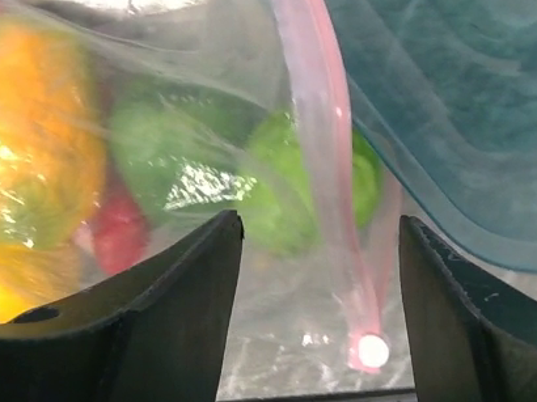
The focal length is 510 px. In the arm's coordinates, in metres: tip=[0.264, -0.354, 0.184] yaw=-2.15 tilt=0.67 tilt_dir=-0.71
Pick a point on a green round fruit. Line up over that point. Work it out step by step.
Green round fruit: at (277, 210)
Where the gripper would land: (312, 184)
Offset right in the picture ≈ -0.015 m
Offset up in the picture ≈ -0.022 m
Picture right, in the arm's axes = (cos(yaw), sin(yaw)) = (cos(-2.15), sin(-2.15)) = (-0.547, -0.837)
Picture up, in the arm's axes = (-sin(yaw), cos(yaw)) = (0.837, -0.547)
Move = offset right × picture right + offset up × picture up = -0.015 × (-0.547, -0.837) + (-0.022) × (0.837, -0.547) = (-0.010, 0.025) m
Goal = tip + move = (0.264, -0.354) + (-0.010, 0.025) = (0.254, -0.329) m
Distance to move = √((-0.010)² + 0.025²) = 0.027 m
Lined up to begin with (within 0.02 m)? 0.027 ≥ 0.02, so no
